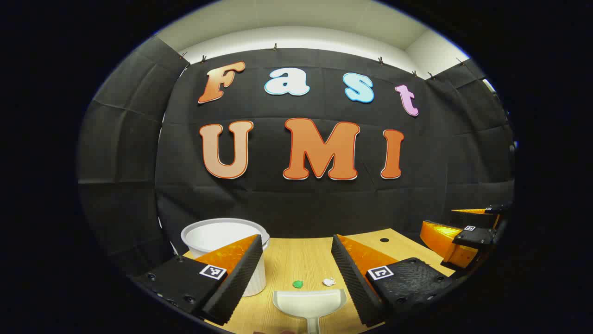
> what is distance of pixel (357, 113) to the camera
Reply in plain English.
617 millimetres from the camera.
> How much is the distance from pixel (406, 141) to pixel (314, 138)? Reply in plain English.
Around 510 millimetres.
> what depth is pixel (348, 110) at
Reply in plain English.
The camera is 619 millimetres from pixel (348, 110).
